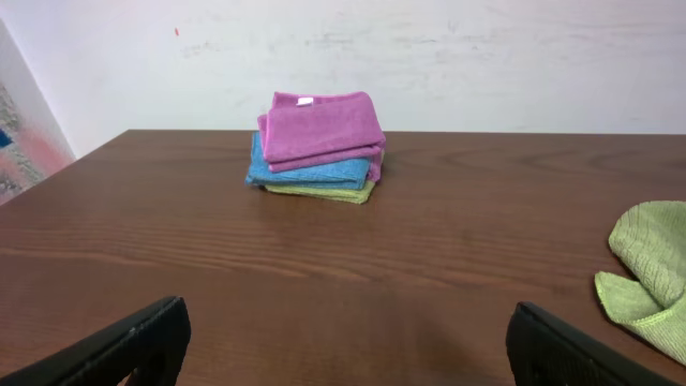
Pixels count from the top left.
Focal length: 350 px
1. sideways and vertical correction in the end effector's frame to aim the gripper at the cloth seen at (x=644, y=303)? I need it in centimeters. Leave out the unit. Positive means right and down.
(24.5, 13.3)
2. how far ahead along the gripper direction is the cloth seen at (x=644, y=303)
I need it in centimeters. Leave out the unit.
14.4
